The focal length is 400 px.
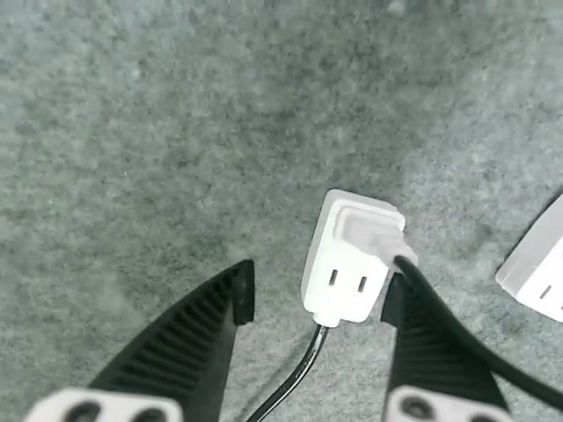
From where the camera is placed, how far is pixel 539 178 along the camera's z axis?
169mm

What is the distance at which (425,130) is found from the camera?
0.526 ft

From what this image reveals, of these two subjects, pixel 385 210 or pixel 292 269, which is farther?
pixel 292 269

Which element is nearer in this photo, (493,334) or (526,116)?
(526,116)

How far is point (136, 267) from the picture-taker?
6.86 inches

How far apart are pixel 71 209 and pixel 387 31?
0.467ft

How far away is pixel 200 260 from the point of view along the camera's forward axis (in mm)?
174

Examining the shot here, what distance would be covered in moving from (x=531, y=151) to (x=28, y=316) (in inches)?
9.01

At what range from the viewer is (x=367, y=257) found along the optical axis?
0.505 ft

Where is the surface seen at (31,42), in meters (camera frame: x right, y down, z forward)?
(-0.089, -0.059, 0.144)

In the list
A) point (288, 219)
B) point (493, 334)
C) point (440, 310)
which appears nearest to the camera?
point (440, 310)

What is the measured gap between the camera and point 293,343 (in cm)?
19.0

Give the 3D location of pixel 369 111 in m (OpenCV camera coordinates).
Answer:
(0.036, -0.037, 0.157)

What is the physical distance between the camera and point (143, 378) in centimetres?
8.2

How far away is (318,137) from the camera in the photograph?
159 millimetres

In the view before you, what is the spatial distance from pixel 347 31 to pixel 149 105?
79mm

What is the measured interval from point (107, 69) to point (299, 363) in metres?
0.149

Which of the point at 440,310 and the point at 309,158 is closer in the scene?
the point at 440,310

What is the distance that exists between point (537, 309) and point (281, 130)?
12.9cm

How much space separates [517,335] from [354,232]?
4.47 inches

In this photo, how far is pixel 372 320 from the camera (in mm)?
188

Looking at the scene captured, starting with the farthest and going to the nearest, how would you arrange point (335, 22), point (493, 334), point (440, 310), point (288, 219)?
point (493, 334)
point (288, 219)
point (335, 22)
point (440, 310)

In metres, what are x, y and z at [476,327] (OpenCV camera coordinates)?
(0.095, 0.058, 0.192)
